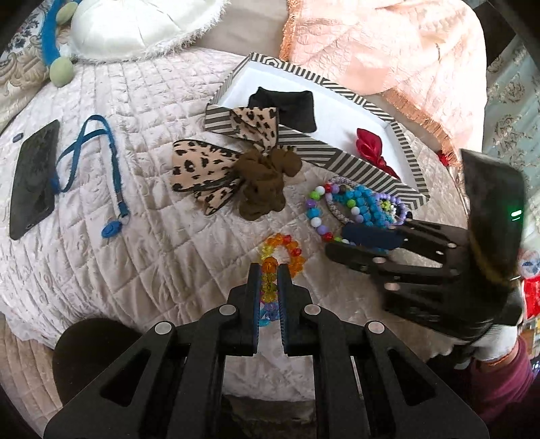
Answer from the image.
| the surface at [264, 104] to the surface at [154, 265] depth separation | 6.4cm. |
| nearer to lens (the surface at [306, 382] / the surface at [122, 95]) | The surface at [306, 382]. |
| the surface at [151, 237] depth estimate | 14.1cm. |
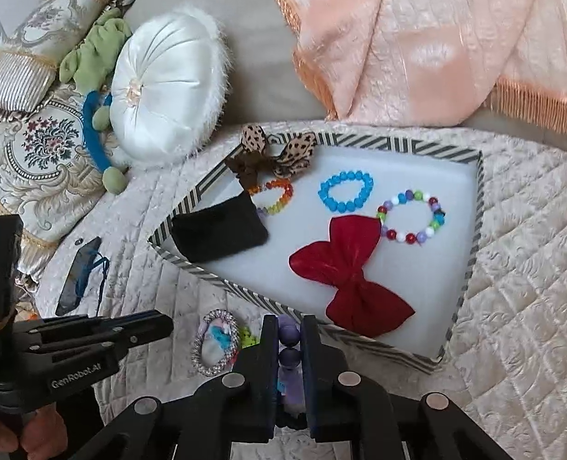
| the surface at [126, 168] to the surface at [126, 132] depth separation | 12.8cm. |
| nearer to lens (the surface at [456, 177] / the surface at [504, 326]) | The surface at [504, 326]. |
| the surface at [220, 159] depth estimate | 49.4cm. |
